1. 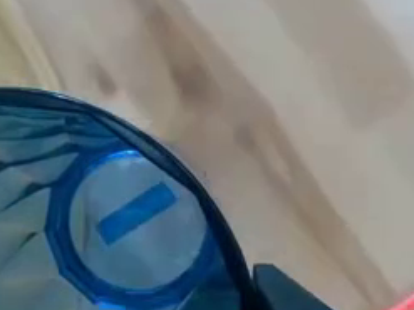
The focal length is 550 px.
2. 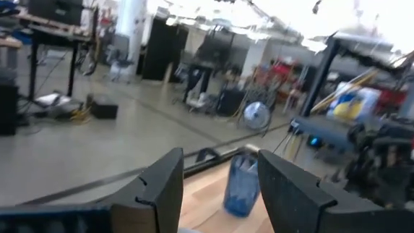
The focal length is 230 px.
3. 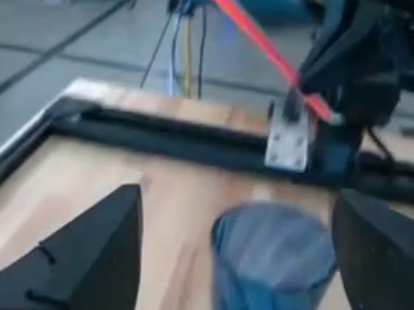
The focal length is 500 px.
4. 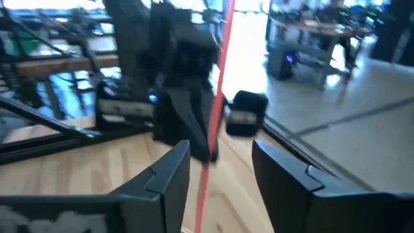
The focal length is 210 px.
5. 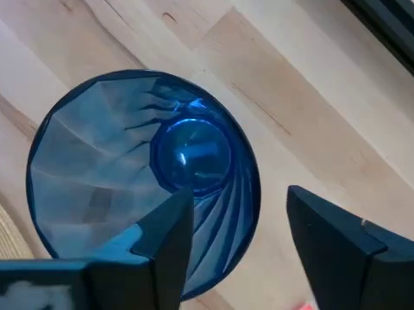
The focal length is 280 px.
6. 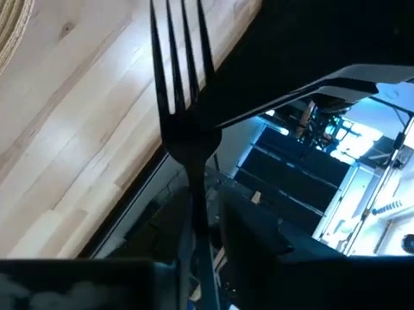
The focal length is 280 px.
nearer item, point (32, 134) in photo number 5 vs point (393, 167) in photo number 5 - Point (393, 167) in photo number 5
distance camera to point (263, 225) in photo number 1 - 29.4 cm
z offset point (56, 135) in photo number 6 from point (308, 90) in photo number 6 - 16.3 cm
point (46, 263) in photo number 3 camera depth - 7.0 cm
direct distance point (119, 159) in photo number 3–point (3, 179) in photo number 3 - 13.8 cm
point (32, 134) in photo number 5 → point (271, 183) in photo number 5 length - 19.5 cm
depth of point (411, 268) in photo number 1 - 29.0 cm
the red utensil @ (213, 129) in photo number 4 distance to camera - 16.7 cm
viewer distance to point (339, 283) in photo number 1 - 29.1 cm
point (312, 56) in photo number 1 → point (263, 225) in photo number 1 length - 9.4 cm
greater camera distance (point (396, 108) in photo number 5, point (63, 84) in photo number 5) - Point (63, 84) in photo number 5
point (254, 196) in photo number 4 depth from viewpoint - 44.7 cm
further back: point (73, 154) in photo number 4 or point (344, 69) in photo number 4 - Point (344, 69) in photo number 4
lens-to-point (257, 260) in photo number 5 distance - 21.8 cm
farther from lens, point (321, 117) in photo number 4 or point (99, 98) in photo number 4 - Point (321, 117) in photo number 4
